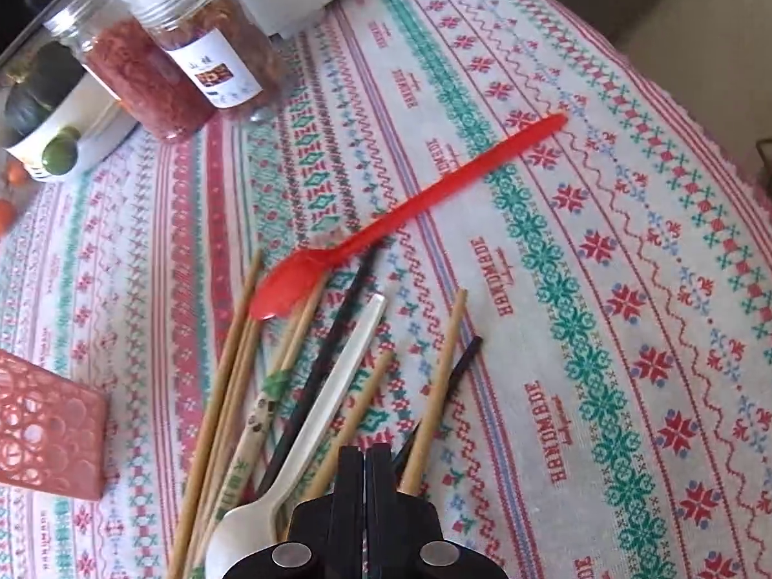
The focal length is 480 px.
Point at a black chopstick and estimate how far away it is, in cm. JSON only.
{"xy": [327, 352], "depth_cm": 21.6}
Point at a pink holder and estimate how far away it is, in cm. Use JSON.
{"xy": [0, 419], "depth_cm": 18.5}
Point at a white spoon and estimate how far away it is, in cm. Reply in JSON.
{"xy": [244, 530], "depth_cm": 18.1}
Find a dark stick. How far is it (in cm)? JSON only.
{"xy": [470, 352], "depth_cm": 19.3}
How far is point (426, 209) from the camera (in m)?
0.23
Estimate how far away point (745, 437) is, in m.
0.13
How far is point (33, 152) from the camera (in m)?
0.32
